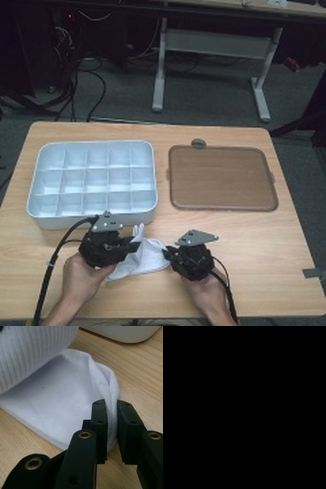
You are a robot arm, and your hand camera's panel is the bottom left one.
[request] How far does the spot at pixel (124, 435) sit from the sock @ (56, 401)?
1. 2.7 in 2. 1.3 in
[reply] 1. 2.7 in
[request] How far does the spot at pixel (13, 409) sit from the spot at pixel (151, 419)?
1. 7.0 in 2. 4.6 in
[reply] 2. 4.6 in
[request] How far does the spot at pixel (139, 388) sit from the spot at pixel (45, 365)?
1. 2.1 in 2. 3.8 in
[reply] 2. 3.8 in
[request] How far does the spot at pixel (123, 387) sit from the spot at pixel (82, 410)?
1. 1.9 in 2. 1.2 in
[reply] 1. 1.9 in
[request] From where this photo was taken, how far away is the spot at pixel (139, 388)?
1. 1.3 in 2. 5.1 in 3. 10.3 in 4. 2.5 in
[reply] 2. 5.1 in
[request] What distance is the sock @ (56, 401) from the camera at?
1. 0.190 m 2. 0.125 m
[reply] 2. 0.125 m
